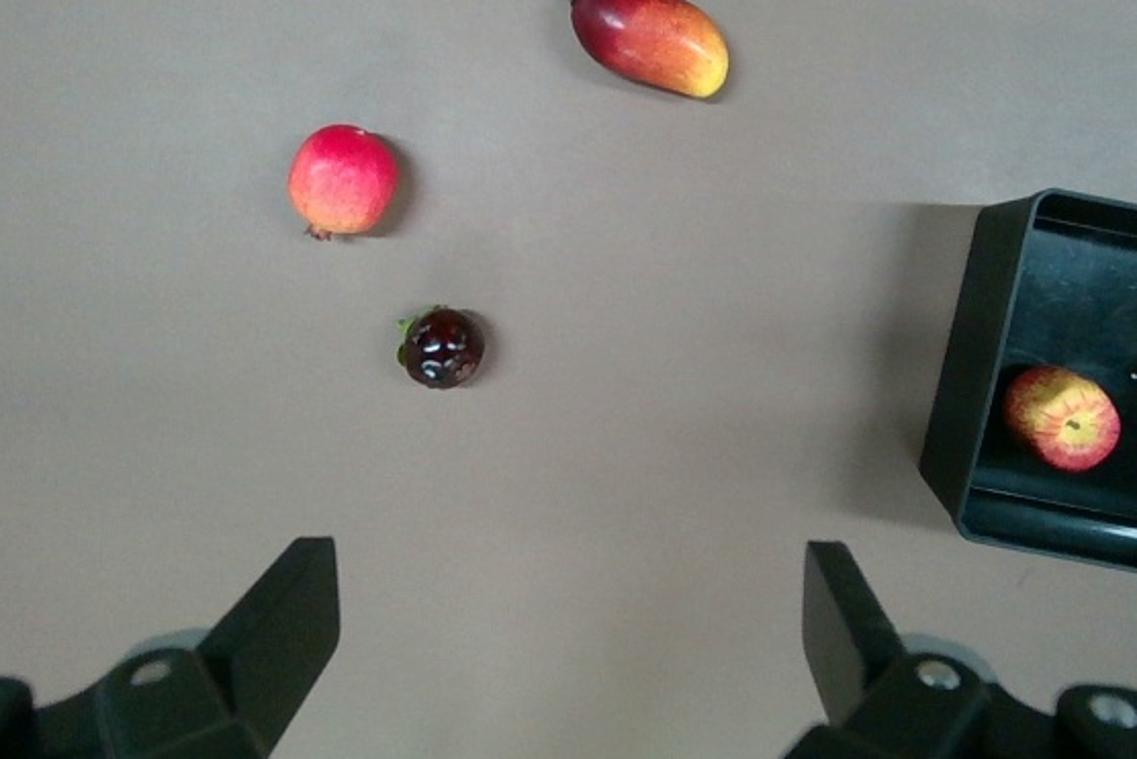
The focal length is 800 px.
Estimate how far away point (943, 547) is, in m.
0.640
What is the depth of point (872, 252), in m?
0.618
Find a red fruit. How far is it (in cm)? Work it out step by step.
Position in the image: (342, 181)
Opposite edges: (343, 125), (343, 234)
Span in the image = 234 - 125 = 109 px
Actual span ≈ 7.7 cm
Depth = focal length · actual span / span in the image = 800 · 7.7 / 109 = 56.5 cm
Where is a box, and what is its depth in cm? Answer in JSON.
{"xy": [1078, 283], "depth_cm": 61.5}
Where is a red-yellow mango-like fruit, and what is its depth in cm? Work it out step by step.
Position in the image: (639, 29)
Opposite edges: (570, 9), (729, 62)
Span in the image = √((729 - 570)² + (62 - 9)²) = 168 px
Actual span ≈ 12.0 cm
Depth = focal length · actual span / span in the image = 800 · 12.0 / 168 = 57.1 cm
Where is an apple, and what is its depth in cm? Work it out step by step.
Position in the image: (1060, 412)
Opposite edges: (1033, 450), (1091, 381)
Span in the image = √((1091 - 1033)² + (450 - 381)²) = 90 px
Actual span ≈ 6.3 cm
Depth = focal length · actual span / span in the image = 800 · 6.3 / 90 = 56.0 cm
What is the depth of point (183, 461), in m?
0.646
